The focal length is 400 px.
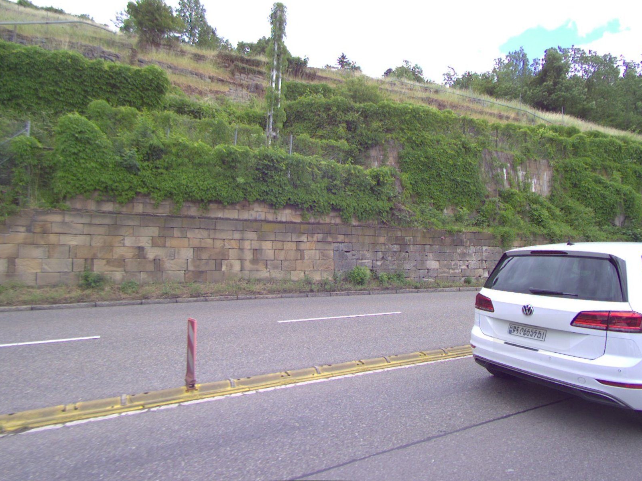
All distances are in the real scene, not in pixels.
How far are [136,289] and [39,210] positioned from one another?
8.91 feet

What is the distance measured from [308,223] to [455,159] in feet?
27.4

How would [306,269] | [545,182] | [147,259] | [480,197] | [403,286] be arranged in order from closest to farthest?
1. [147,259]
2. [306,269]
3. [403,286]
4. [480,197]
5. [545,182]

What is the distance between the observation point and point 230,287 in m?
10.6

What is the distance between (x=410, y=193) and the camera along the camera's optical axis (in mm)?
16790

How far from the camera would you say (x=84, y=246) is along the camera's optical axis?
9311mm

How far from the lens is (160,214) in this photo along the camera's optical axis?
402 inches

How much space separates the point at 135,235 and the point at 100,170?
5.79 feet

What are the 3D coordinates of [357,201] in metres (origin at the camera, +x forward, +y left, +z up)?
(13.72, -1.24, 1.29)

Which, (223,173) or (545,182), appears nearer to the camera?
(223,173)

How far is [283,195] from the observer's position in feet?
40.5

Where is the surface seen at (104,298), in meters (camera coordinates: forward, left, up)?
(8.84, 4.91, -1.26)

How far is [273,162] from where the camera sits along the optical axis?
1203cm

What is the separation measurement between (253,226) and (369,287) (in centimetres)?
408

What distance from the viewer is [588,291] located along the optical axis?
9.83ft

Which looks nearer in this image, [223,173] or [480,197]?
[223,173]

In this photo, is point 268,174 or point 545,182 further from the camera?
point 545,182

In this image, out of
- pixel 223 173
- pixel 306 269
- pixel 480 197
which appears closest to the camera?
pixel 223 173

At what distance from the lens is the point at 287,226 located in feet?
39.6

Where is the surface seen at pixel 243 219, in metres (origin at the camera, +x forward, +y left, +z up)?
(11.40, 2.25, 0.59)

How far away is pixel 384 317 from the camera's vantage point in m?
8.09

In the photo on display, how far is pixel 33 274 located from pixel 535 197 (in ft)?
63.7

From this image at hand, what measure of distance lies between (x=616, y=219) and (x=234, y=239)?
1957cm
